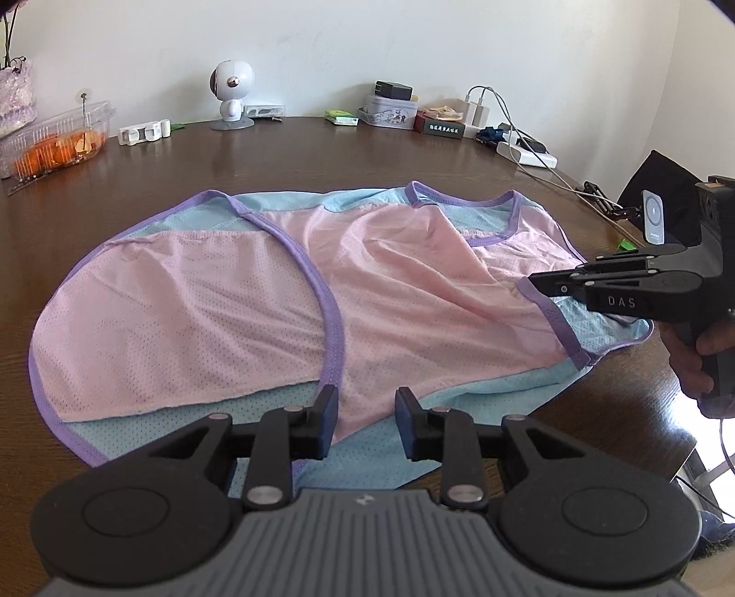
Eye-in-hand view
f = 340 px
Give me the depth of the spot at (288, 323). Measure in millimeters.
The spot at (288, 323) sits 201 mm from the camera.
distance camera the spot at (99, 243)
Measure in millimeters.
The spot at (99, 243) is at a depth of 239 mm.
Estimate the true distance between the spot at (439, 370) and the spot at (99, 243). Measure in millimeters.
The distance of the spot at (439, 370) from the spot at (99, 243) is about 304 mm.
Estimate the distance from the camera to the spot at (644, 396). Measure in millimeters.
In this image, the depth of the spot at (644, 396) is roughly 201 mm.
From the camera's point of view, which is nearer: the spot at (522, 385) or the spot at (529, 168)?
The spot at (522, 385) and the spot at (529, 168) differ in depth, and the closer of them is the spot at (522, 385).
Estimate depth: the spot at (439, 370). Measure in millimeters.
The estimated depth of the spot at (439, 370) from the camera is 193 mm.
